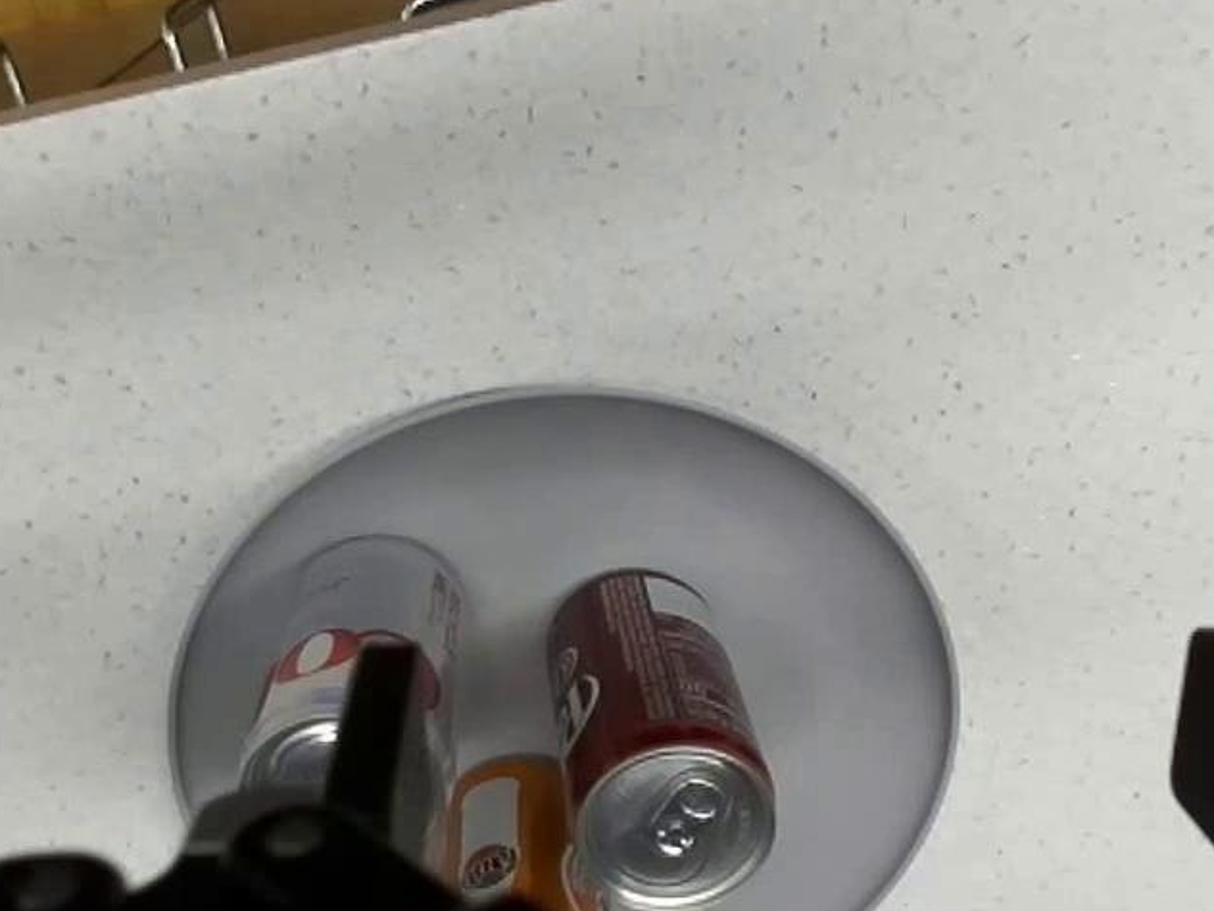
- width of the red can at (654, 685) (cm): 5.2
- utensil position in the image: not in this picture
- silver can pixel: (373, 598)
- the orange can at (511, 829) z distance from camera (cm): 45.0
